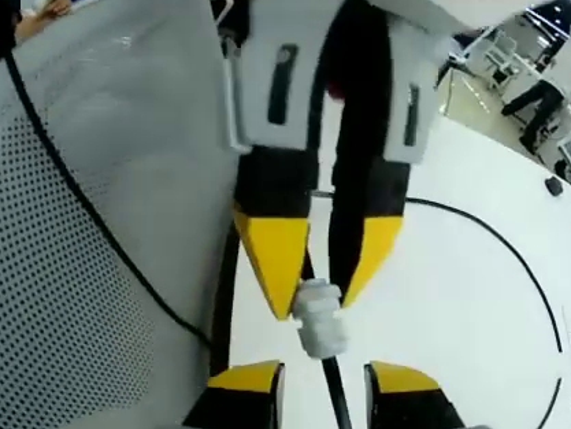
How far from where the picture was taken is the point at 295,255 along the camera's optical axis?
95 millimetres

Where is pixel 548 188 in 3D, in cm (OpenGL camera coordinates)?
(71.0, 9.2, -54.9)

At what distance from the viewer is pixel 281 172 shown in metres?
0.086

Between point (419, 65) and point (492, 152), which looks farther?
point (492, 152)

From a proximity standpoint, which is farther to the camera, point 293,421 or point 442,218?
point 442,218

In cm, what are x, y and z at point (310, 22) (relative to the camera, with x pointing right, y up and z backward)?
(0.5, 5.9, -7.4)

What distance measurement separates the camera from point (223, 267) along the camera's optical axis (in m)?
0.280

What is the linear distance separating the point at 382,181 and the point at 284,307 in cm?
6.0

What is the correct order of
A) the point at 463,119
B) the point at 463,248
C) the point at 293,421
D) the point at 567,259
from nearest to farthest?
1. the point at 293,421
2. the point at 463,248
3. the point at 567,259
4. the point at 463,119

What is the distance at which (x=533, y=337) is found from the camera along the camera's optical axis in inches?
11.19

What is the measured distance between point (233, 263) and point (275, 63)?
0.233 m

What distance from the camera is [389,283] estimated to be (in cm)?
29.6

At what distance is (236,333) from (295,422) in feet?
0.310

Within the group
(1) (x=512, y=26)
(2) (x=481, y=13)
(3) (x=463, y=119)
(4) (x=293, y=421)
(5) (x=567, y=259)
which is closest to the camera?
(2) (x=481, y=13)

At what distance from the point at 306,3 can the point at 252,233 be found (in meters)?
0.074

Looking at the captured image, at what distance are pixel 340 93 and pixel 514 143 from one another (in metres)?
3.518

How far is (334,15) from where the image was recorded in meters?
0.075

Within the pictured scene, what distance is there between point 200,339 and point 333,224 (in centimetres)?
17.5

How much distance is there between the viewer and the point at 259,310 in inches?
10.00

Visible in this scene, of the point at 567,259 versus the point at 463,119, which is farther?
the point at 463,119

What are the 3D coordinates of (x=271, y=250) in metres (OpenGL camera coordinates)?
(-0.004, -0.011, -0.092)

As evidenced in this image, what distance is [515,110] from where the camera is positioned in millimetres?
2687

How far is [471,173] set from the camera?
18.10 inches
